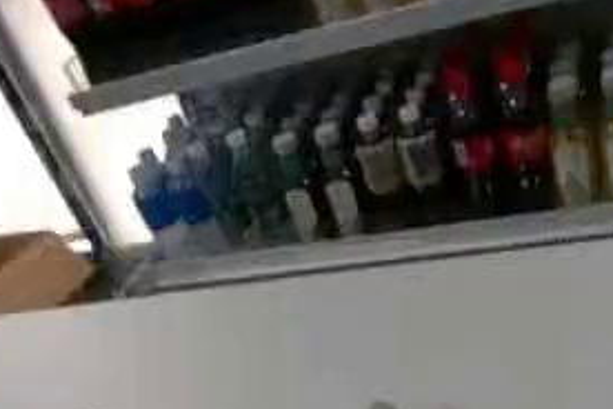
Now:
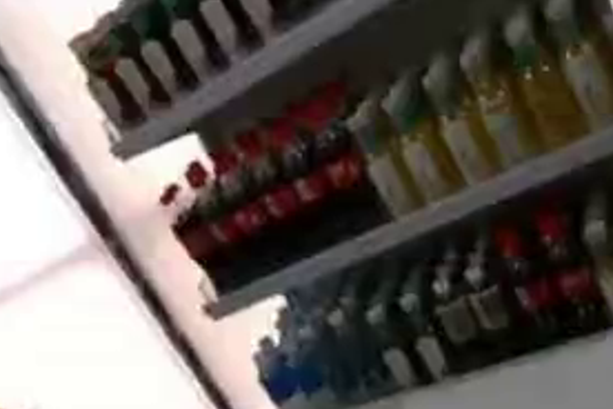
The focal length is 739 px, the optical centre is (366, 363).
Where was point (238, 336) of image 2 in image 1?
[112, 141]
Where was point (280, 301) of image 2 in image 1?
[172, 106]
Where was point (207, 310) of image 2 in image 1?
[75, 100]
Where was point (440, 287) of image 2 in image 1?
[366, 124]
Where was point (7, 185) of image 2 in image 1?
out of view
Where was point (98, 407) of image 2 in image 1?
out of view
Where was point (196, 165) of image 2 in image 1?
out of view
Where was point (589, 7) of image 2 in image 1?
out of view
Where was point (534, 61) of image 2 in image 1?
out of view
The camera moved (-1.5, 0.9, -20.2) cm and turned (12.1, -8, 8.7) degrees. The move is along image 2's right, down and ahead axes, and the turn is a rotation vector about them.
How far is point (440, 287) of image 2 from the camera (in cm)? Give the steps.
Same point in image 1: (366, 124)
Lens distortion: small
Corrected for the turn = (366, 124) rotated by (-12.1, 8, -8.7) degrees = (444, 281)
Shift in y = 281 - 287 = -6 px, too small to triangulate
Depth ≈ 134.0 cm
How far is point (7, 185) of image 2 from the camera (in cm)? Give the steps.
Same point in image 1: out of view, so can't triangulate
Depth ≈ 234.2 cm
